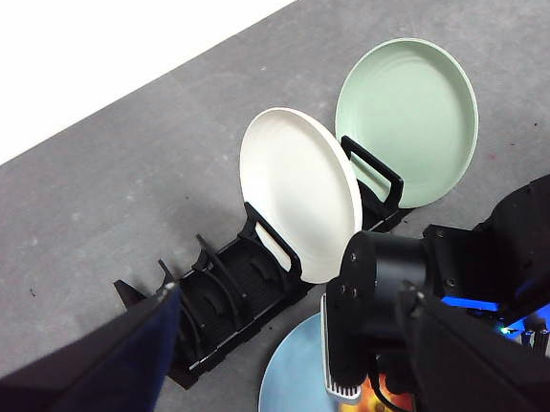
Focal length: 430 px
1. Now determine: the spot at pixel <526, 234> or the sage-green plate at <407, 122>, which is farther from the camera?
The sage-green plate at <407, 122>.
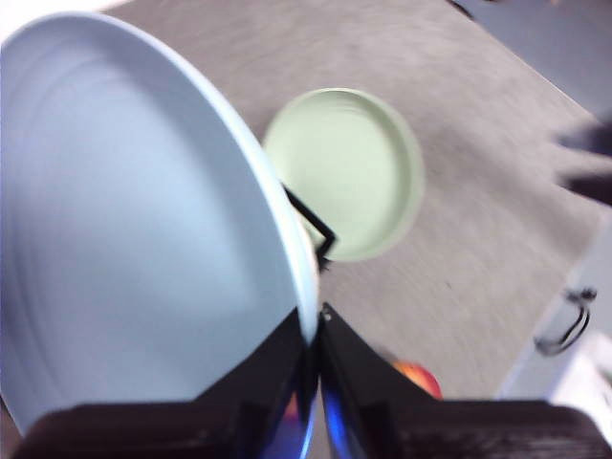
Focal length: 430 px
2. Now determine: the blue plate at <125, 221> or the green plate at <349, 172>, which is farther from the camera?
The green plate.
